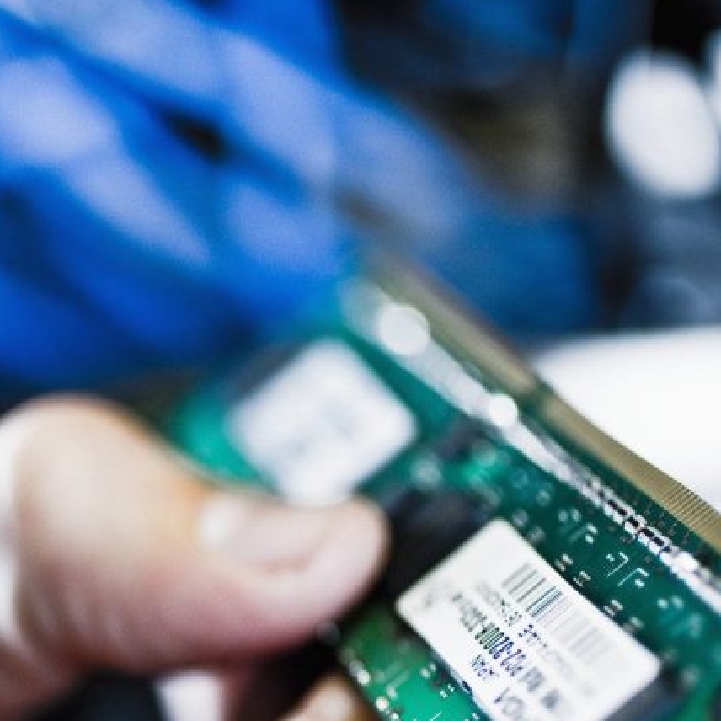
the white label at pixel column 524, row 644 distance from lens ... 0.139 m.
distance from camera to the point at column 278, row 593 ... 0.168 m.
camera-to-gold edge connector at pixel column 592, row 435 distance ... 0.148 m.
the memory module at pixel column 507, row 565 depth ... 0.146 m.
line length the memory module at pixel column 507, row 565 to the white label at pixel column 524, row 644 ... 0.010 m.
